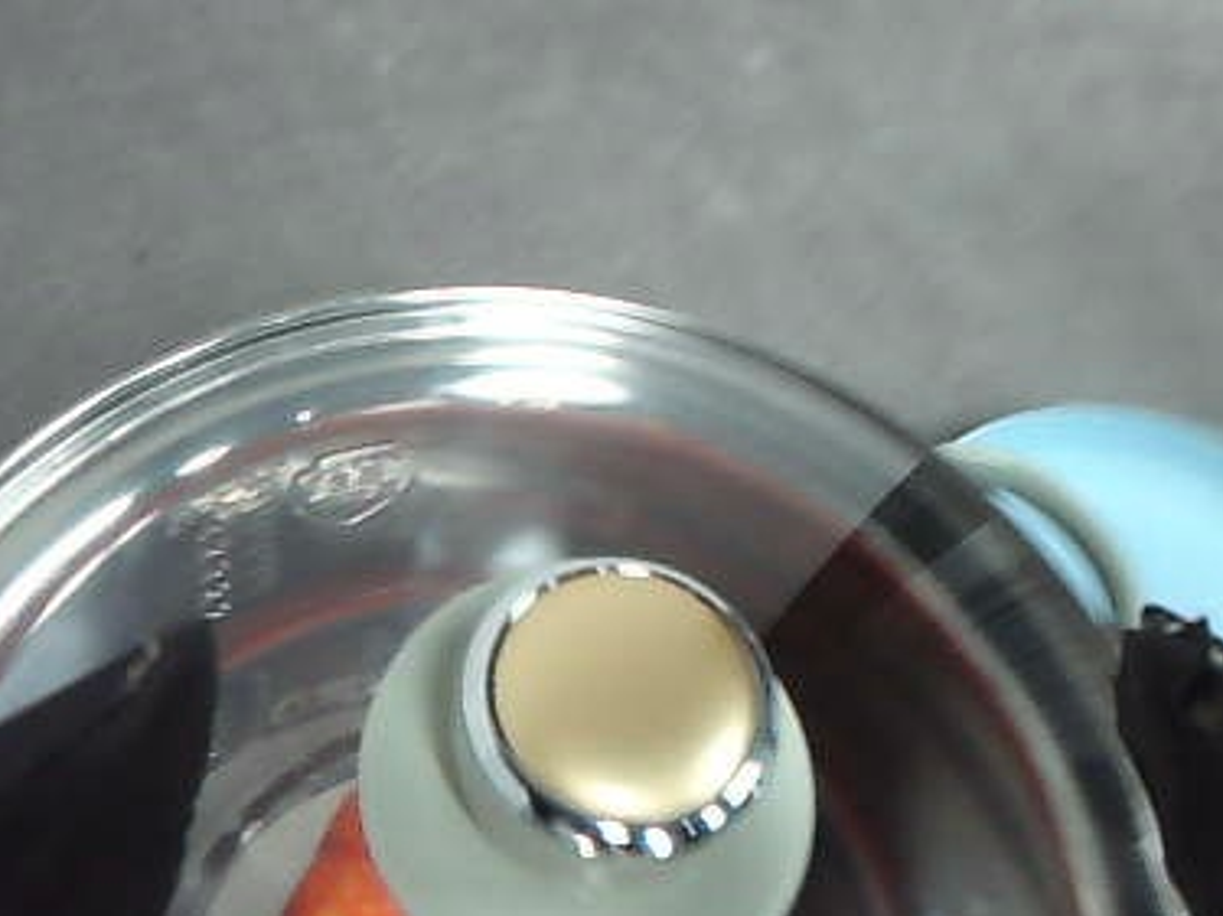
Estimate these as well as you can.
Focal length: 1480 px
Tell me the width of the knob in the real world.
Answer:
4.0 centimetres
